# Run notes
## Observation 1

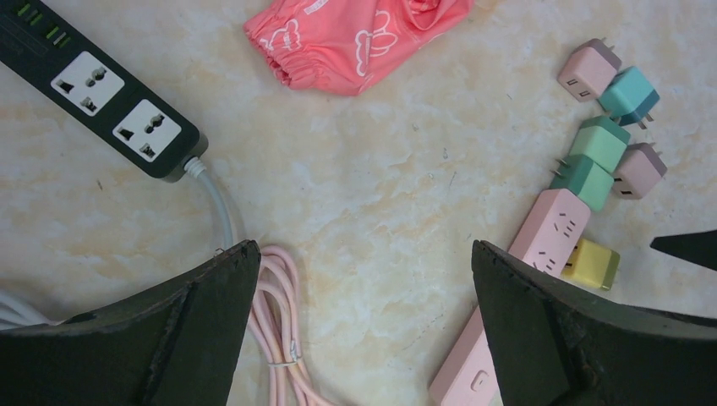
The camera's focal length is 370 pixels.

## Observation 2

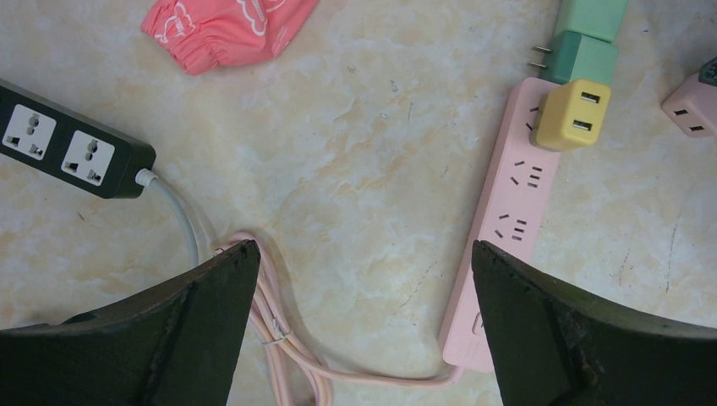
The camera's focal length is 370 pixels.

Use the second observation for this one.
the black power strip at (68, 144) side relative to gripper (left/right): left
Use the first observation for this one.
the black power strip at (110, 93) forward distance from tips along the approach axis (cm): 14.2
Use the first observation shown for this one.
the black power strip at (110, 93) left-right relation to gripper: left
